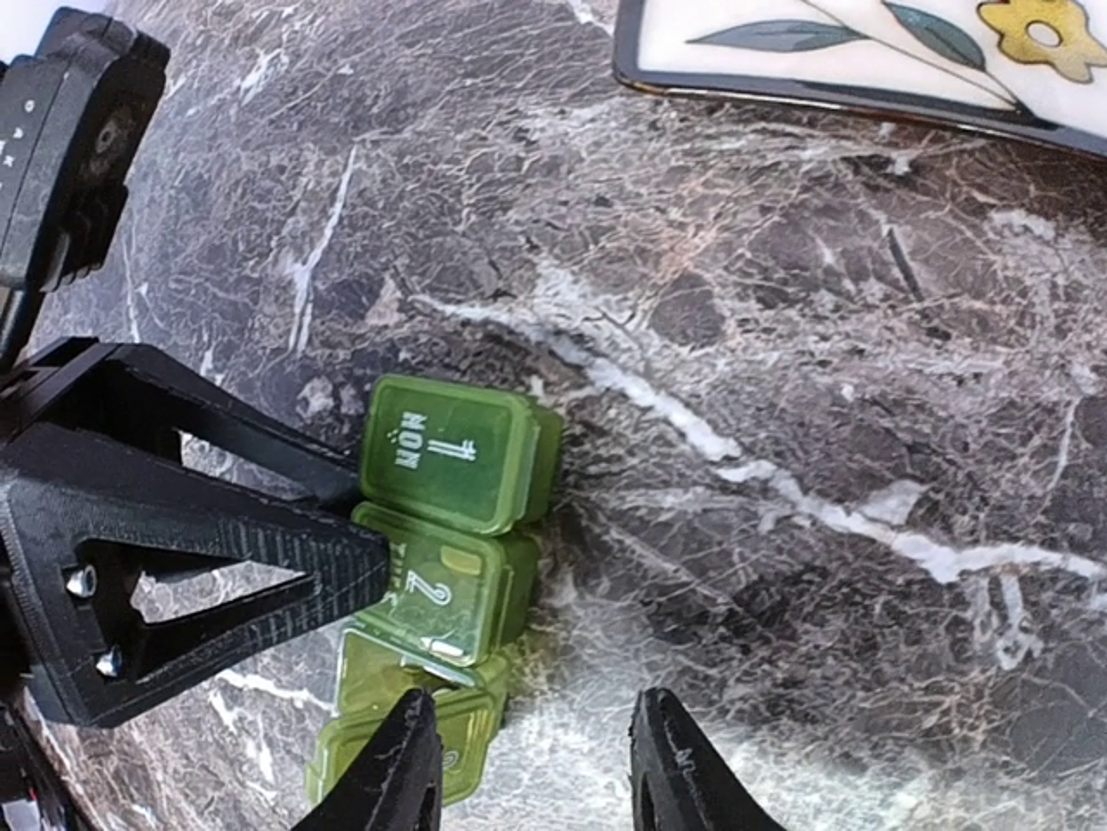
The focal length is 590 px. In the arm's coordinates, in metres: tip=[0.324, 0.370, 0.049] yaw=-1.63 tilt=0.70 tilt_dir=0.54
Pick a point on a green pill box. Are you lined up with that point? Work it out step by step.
Green pill box: at (459, 457)
Spot straight below the gripper: (608, 662)
Error right in the image ~ -0.023 m
Error up in the image ~ 0.047 m
Image right, in the arm's axes = (cos(yaw), sin(yaw)) = (cos(-1.63), sin(-1.63)) = (-0.059, -0.998)
Image up, in the arm's axes = (-sin(yaw), cos(yaw)) = (0.998, -0.059)
Move = error right * image right + error up * image up = -0.023 * (-0.059, -0.998) + 0.047 * (0.998, -0.059) = (0.048, 0.020) m
Goal = tip + move = (0.324, 0.370) + (0.048, 0.020) = (0.372, 0.390) m
Length of the move = sqrt(0.048**2 + 0.020**2) = 0.052 m
Lined up (within 0.02 m)? 0.052 >= 0.02, so no
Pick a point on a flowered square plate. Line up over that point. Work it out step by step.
Flowered square plate: at (1005, 85)
Spot straight below the gripper: (608, 662)
Error right in the image ~ 0.098 m
Error up in the image ~ 0.116 m
Image right, in the arm's axes = (cos(yaw), sin(yaw)) = (cos(-1.63), sin(-1.63)) = (-0.059, -0.998)
Image up, in the arm's axes = (-sin(yaw), cos(yaw)) = (0.998, -0.059)
Move = error right * image right + error up * image up = 0.098 * (-0.059, -0.998) + 0.116 * (0.998, -0.059) = (0.110, -0.105) m
Goal = tip + move = (0.324, 0.370) + (0.110, -0.105) = (0.434, 0.265) m
Length of the move = sqrt(0.110**2 + (-0.105)**2) = 0.152 m
Lined up before moving (within 0.02 m)? 0.152 >= 0.02, so no
